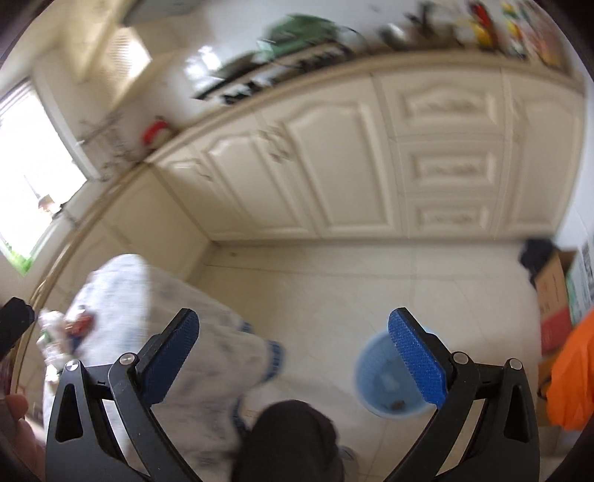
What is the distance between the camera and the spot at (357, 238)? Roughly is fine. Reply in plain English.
Maybe 39 in.
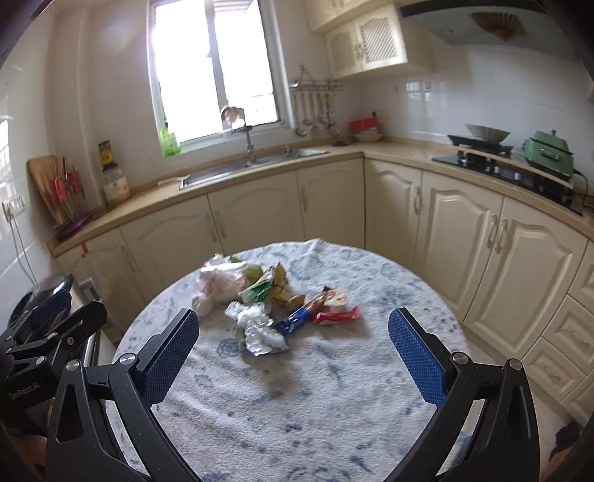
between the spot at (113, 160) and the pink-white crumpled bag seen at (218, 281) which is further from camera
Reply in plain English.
The spot at (113, 160) is further.
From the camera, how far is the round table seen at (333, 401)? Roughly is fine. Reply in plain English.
Somewhere near 8 in.
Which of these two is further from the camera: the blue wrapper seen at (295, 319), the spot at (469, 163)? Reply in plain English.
Probably the spot at (469, 163).
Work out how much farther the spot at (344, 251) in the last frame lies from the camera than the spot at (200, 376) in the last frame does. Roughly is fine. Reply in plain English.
It's 8 in farther away.
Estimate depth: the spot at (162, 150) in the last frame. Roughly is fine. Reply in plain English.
Its depth is about 45 in.
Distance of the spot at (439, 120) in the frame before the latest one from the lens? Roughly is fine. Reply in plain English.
It's roughly 19 in from the lens.
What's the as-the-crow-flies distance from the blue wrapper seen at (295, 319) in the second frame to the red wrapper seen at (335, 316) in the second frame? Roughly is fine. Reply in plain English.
It comes to 2 in.
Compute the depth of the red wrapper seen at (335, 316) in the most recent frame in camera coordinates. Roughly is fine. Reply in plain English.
The depth is 12 in.
